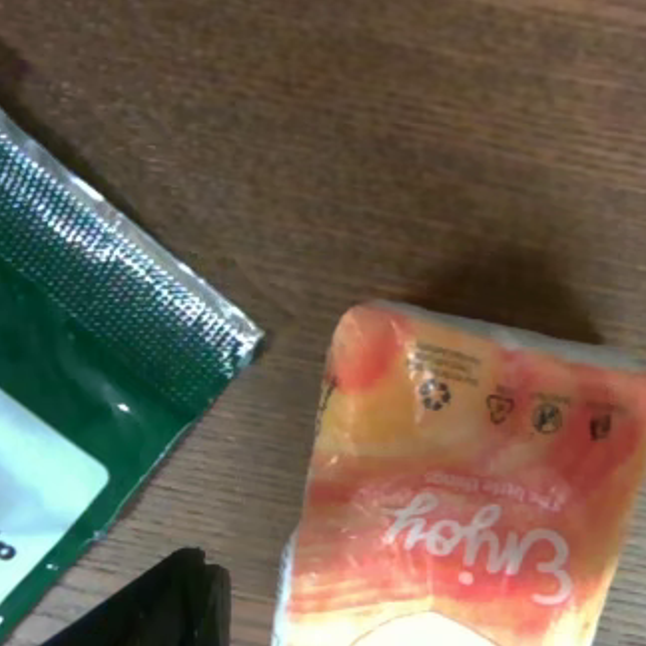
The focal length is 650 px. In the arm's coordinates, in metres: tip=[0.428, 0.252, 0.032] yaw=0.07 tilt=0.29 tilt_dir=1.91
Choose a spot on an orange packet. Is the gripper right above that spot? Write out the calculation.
Orange packet: at (487, 421)
Spot straight below the gripper: (423, 570)
Error right in the image ~ 0.010 m
Error up in the image ~ 0.024 m
Image right, in the arm's axes = (cos(yaw), sin(yaw)) = (cos(0.07), sin(0.07)) = (0.998, 0.070)
Image up, in the arm's axes = (-sin(yaw), cos(yaw)) = (-0.070, 0.998)
Move = error right * image right + error up * image up = 0.010 * (0.998, 0.070) + 0.024 * (-0.070, 0.998) = (0.008, 0.025) m
Goal = tip + move = (0.428, 0.252) + (0.008, 0.025) = (0.436, 0.277) m
Length of the move = sqrt(0.008**2 + 0.025**2) = 0.026 m
Lined up (within 0.02 m)? 0.026 >= 0.02, so no
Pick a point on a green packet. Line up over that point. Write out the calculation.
Green packet: at (16, 347)
Spot straight below the gripper: (423, 570)
Error right in the image ~ -0.083 m
Error up in the image ~ 0.031 m
Image right, in the arm's axes = (cos(yaw), sin(yaw)) = (cos(0.07), sin(0.07)) = (0.998, 0.070)
Image up, in the arm's axes = (-sin(yaw), cos(yaw)) = (-0.070, 0.998)
Move = error right * image right + error up * image up = -0.083 * (0.998, 0.070) + 0.031 * (-0.070, 0.998) = (-0.085, 0.025) m
Goal = tip + move = (0.428, 0.252) + (-0.085, 0.025) = (0.343, 0.277) m
Length of the move = sqrt((-0.085)**2 + 0.025**2) = 0.089 m
Lined up already (within 0.02 m)? 0.089 >= 0.02, so no
